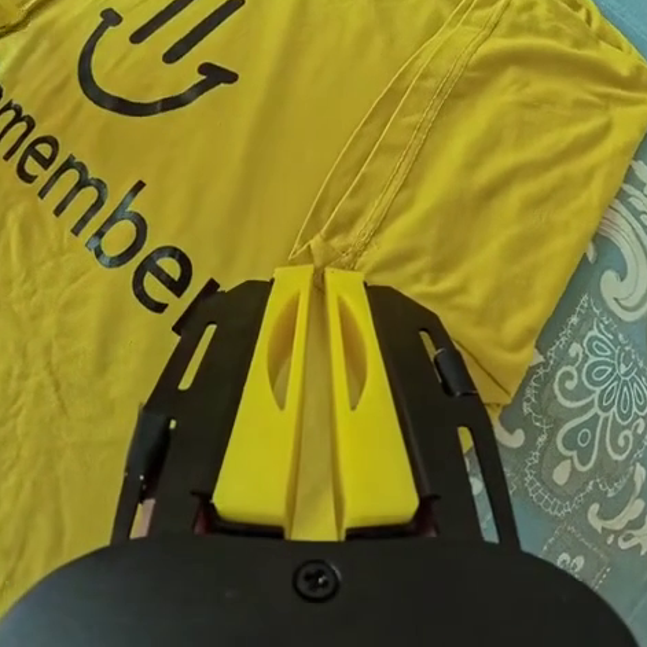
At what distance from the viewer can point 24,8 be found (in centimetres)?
19.0

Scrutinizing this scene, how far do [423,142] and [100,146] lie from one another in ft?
0.615

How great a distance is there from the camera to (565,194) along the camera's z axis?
0.186 metres

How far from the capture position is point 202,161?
191mm

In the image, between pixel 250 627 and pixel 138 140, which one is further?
pixel 138 140

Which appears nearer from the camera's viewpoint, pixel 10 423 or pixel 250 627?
pixel 250 627

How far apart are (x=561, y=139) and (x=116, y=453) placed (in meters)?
0.307

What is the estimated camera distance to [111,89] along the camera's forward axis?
0.193 metres

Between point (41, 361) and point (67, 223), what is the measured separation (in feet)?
0.262

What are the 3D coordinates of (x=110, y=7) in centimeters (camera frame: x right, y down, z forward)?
(-15.9, -22.9, 19.7)

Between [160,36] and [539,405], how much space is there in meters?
0.326

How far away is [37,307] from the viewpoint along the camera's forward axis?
0.183 m

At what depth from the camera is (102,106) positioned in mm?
192

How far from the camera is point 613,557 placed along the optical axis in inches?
7.26

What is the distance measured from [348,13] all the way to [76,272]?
23.2cm

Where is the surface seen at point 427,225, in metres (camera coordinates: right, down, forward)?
(0.052, -0.048, 0.183)

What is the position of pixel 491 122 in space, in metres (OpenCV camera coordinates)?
(0.096, -0.111, 0.187)

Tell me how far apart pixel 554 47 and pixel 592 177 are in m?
0.096

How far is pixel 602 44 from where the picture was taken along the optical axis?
0.638 feet

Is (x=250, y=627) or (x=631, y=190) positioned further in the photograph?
(x=631, y=190)

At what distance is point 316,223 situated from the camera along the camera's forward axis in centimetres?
18.9
